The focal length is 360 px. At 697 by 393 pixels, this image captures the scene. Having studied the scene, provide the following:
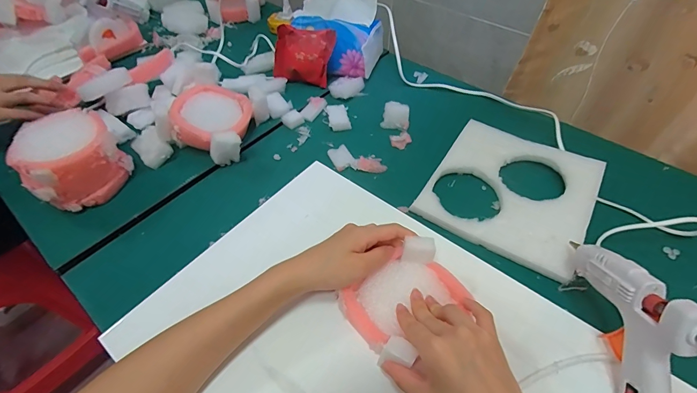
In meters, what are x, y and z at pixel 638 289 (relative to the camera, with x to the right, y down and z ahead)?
(0.219, 0.070, 0.275)

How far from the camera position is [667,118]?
0.503 metres

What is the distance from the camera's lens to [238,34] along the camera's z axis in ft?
2.339

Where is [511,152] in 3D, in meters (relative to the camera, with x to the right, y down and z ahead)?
(0.213, -0.058, 0.476)

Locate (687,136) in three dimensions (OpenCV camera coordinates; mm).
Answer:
(464, -83, 497)

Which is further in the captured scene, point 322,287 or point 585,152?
point 585,152

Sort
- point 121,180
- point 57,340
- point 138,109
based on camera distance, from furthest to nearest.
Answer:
point 57,340 > point 138,109 > point 121,180

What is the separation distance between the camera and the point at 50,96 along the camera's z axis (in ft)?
1.661

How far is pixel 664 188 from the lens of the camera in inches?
17.40

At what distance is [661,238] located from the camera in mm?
405

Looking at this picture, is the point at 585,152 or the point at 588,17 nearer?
the point at 585,152

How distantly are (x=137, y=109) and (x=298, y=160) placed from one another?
0.249 m

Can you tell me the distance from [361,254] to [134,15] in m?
0.658

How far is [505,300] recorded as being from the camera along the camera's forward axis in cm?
35.2

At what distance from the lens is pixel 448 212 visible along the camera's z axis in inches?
16.53

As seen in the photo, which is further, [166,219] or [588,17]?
[588,17]

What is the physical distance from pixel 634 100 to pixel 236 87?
0.617 metres

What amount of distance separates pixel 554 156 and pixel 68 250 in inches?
22.88

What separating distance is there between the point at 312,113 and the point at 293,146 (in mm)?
73

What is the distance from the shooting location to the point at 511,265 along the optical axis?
15.45 inches

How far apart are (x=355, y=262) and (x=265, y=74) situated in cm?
40.2

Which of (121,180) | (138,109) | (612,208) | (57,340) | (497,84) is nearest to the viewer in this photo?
(612,208)

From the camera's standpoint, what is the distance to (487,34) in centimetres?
66.7
